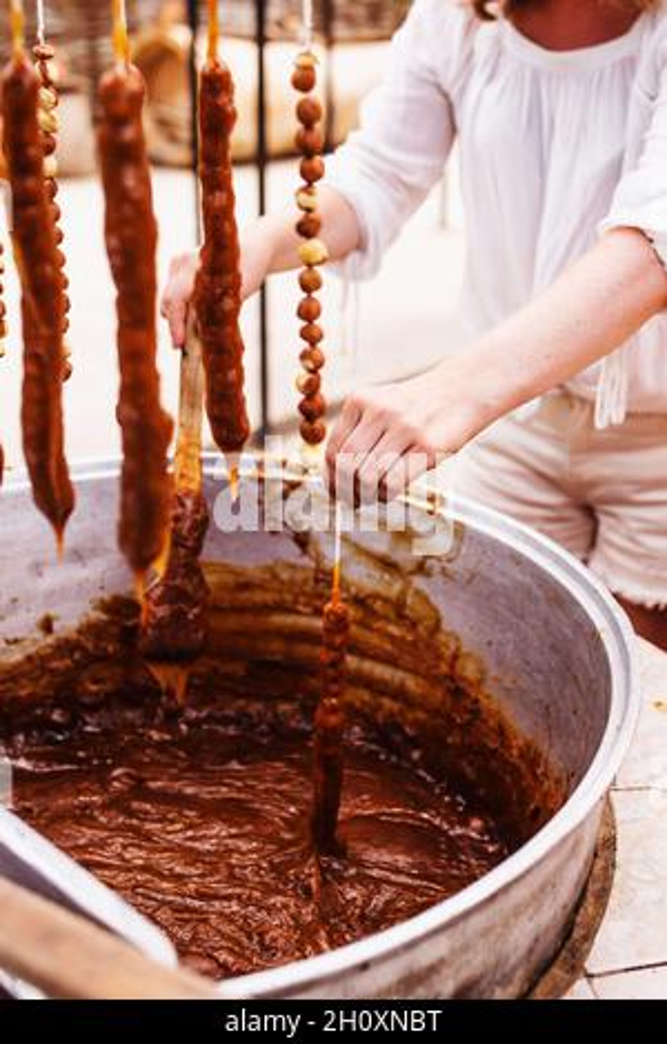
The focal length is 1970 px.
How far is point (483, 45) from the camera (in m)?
1.696
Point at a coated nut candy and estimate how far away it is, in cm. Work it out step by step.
Location: (221, 267)
Opposite edges: (212, 63), (225, 449)
Apparent size = √((225 - 212)² + (449 - 63)²) = 386 px
True size ≈ 23.1 cm
Depth = focal length × true size / apparent size = 1970 × 23.1 / 386 = 117.9 cm
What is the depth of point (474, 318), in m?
1.852
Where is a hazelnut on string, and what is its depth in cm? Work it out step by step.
Location: (310, 252)
Opposite edges: (310, 34), (314, 460)
Apparent size = √((314 - 310)² + (460 - 34)²) = 426 px
True size ≈ 28.1 cm
Depth = focal length × true size / apparent size = 1970 × 28.1 / 426 = 129.9 cm
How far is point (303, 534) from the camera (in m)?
1.647
